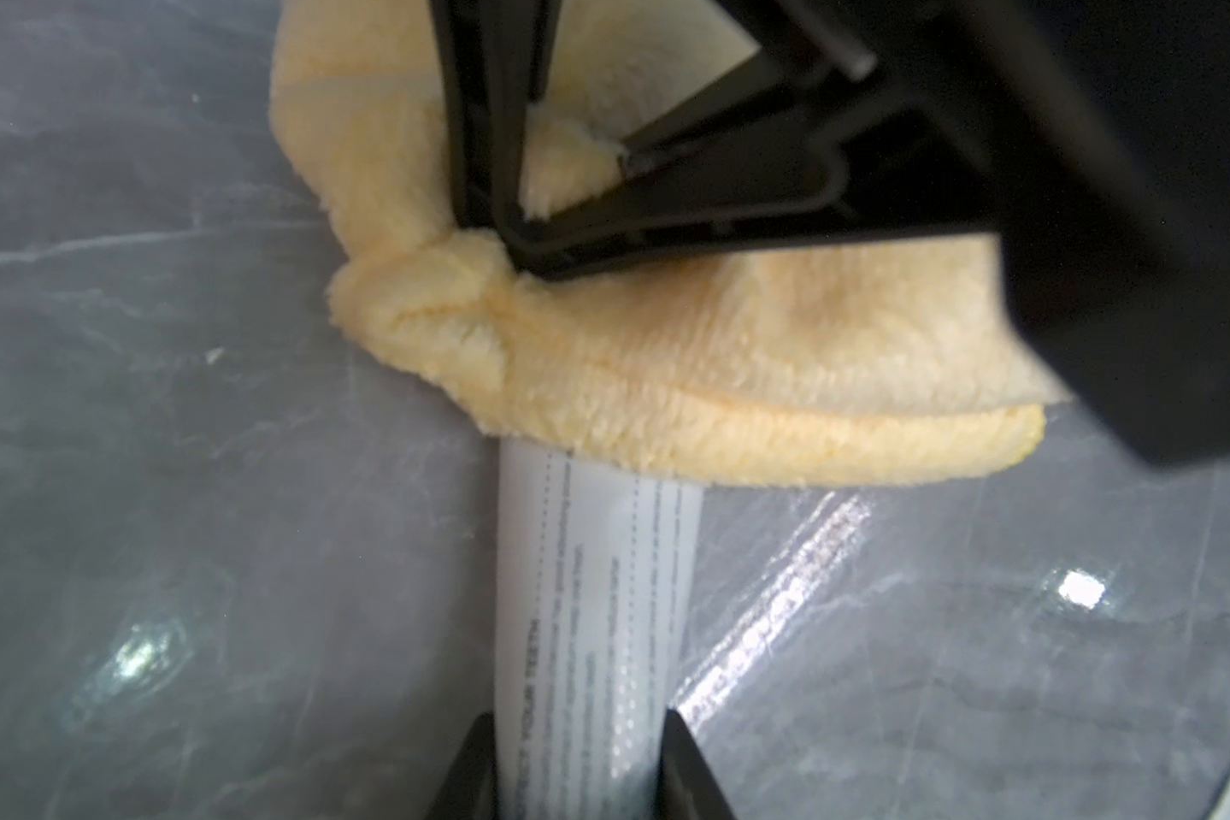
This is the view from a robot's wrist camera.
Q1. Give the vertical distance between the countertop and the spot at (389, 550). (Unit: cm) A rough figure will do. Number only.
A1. 0

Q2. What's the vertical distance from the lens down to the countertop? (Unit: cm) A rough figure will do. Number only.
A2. 11

